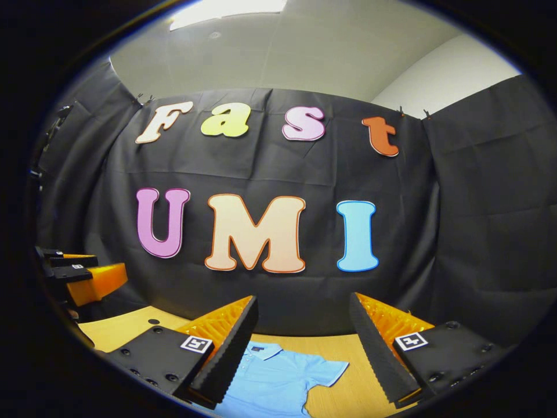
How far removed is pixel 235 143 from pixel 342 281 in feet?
2.526

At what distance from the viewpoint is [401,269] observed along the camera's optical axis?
2.029ft

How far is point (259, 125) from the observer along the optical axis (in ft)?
2.562

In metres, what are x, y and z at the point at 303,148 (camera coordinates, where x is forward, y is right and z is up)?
(0.774, 0.102, 0.304)

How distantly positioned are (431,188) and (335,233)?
2.107 feet

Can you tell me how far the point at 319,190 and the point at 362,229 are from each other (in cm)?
24.3

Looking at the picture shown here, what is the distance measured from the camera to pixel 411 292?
59.4cm

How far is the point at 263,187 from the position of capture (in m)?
0.707

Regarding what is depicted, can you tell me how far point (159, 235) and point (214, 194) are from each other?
1.006ft

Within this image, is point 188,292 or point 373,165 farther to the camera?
point 373,165

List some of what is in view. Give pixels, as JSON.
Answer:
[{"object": "wooden table", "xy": [125, 328]}]

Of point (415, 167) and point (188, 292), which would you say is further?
point (415, 167)

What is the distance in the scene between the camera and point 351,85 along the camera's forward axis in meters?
2.029

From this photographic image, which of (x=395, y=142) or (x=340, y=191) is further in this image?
(x=395, y=142)

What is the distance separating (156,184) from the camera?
2.196 feet

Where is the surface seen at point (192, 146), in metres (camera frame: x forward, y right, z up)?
(0.731, -0.398, 0.315)

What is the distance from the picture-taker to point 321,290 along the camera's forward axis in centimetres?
60.0

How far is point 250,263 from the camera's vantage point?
616 millimetres
